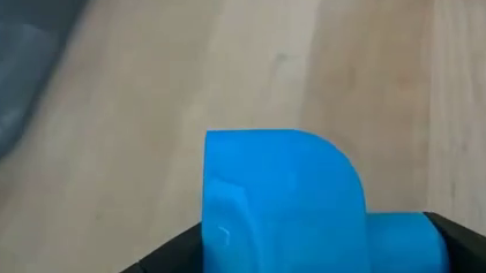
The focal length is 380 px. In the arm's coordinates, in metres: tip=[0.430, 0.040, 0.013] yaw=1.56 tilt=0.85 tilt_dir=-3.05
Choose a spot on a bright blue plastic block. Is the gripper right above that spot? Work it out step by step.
Bright blue plastic block: pixel (292, 250)
Going straight down, the gripper lands at: (318, 226)
Error right in the image ≈ -0.005 m
Error up in the image ≈ -0.014 m
Image right, in the arm's axes = (cos(yaw), sin(yaw)) = (cos(1.56), sin(1.56)) = (0.011, 1.000)
Image up, in the arm's axes = (-sin(yaw), cos(yaw)) = (-1.000, 0.011)
Move = error right * image right + error up * image up = -0.005 * (0.011, 1.000) + (-0.014) * (-1.000, 0.011) = (0.014, -0.005) m
Target = tip + move = (0.430, 0.040) + (0.014, -0.005) = (0.444, 0.035) m
Distance to move = sqrt(0.014^2 + (-0.005)^2) = 0.015 m
Lined up (within 0.02 m)? 0.015 < 0.02, so yes
